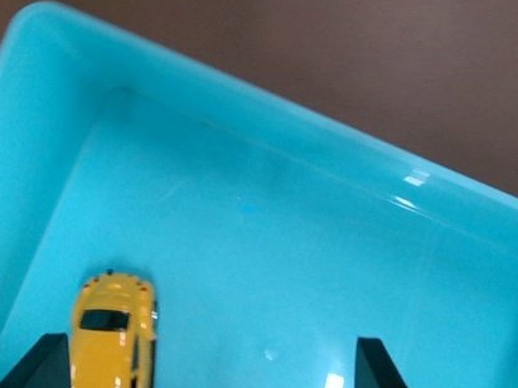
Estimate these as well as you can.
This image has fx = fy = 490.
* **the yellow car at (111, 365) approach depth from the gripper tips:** 8.8 cm.
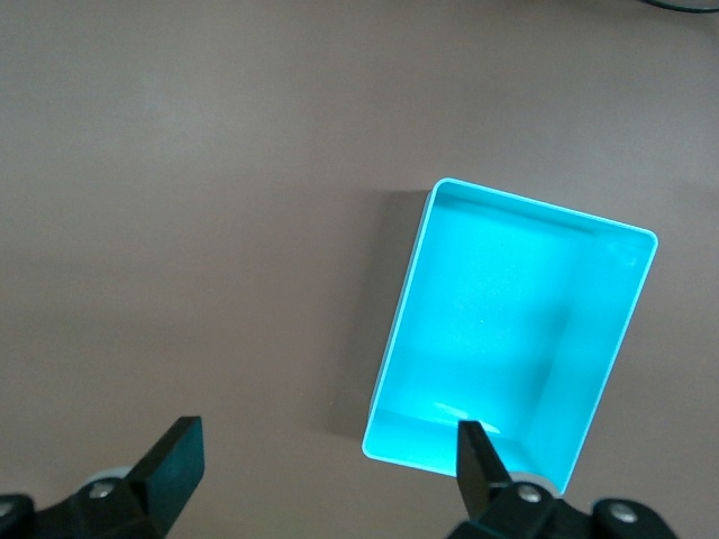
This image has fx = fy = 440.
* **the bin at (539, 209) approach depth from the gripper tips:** 32.6 cm.
